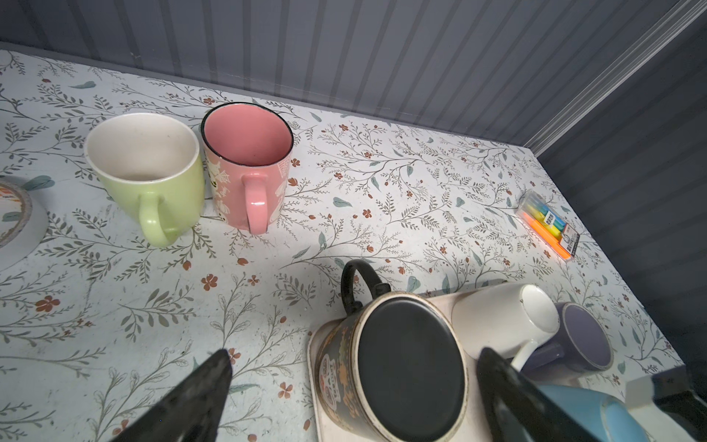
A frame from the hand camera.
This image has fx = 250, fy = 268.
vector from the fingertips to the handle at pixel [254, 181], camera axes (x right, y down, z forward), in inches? (-3.6, -3.4, 5.4)
